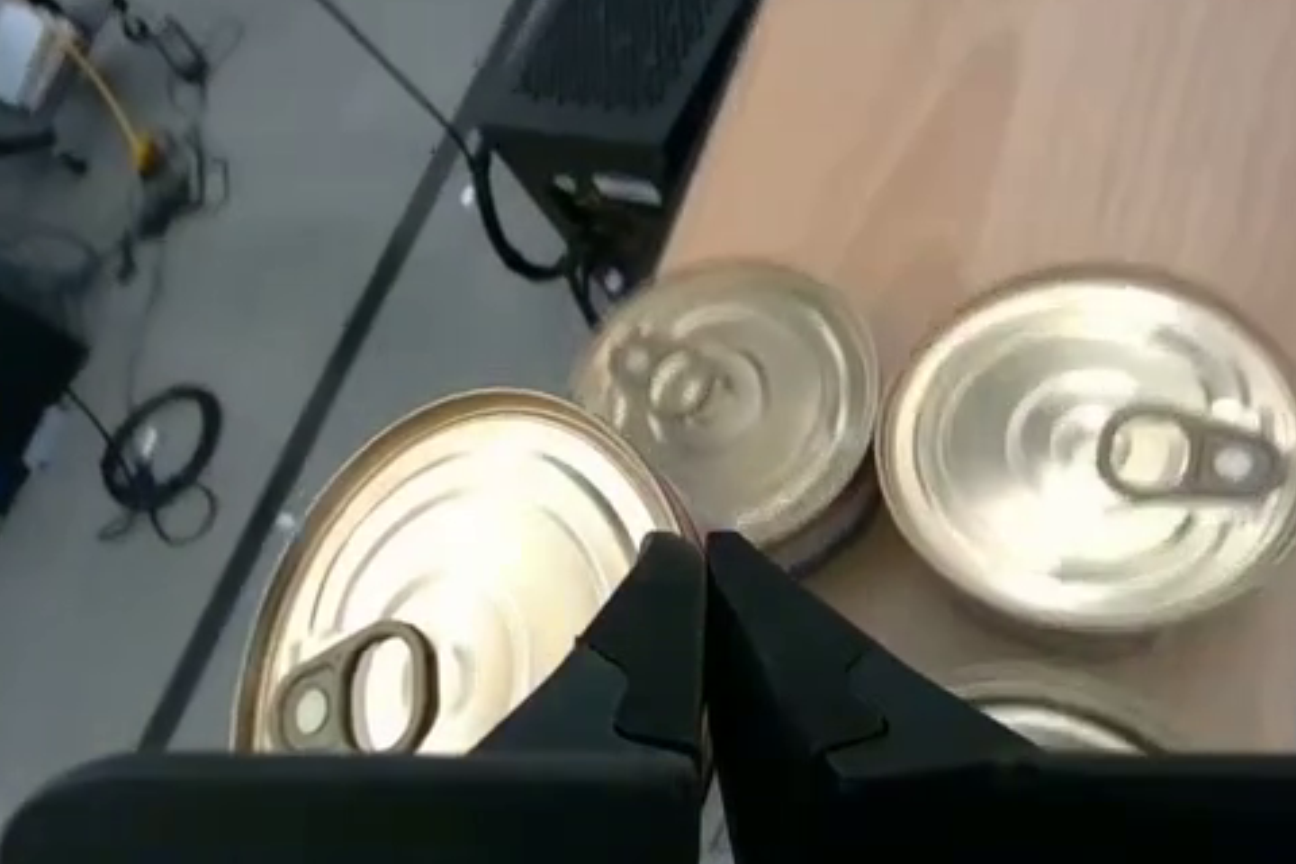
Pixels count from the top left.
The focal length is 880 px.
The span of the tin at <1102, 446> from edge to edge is eighty-one millimetres.
